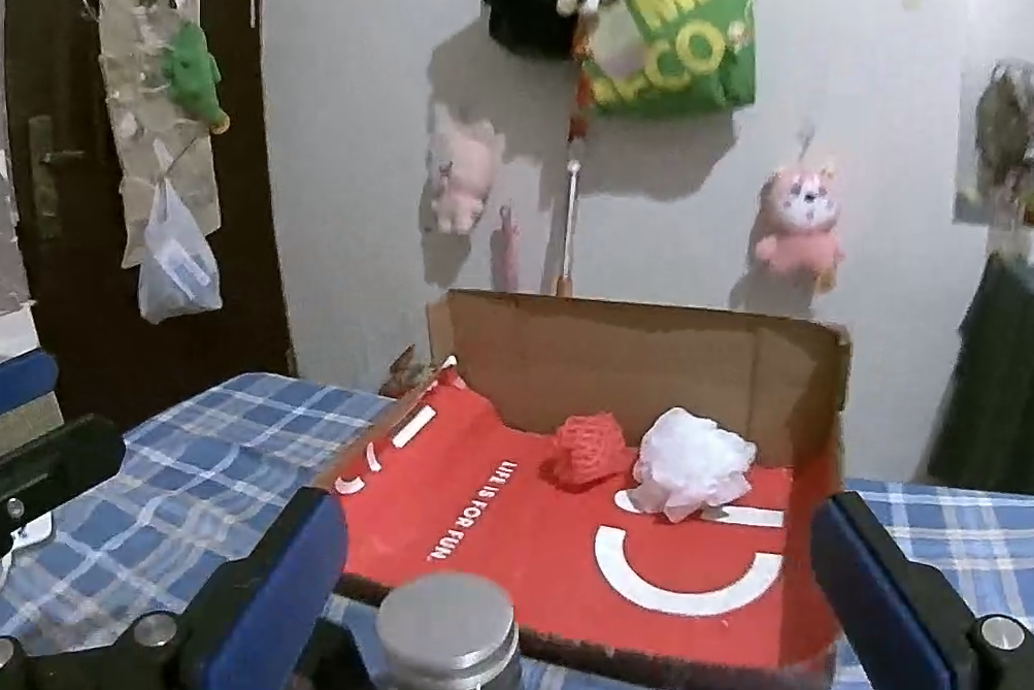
(1) Splitting the image down the middle, would the right piece hold more or less of the red box located at (681, 594) than the left piece?
Solution: More
(2) One statement says the red box located at (681, 594) is right of the image centre; another says it is left. Which should be rejected, the first or the second?
Solution: The second
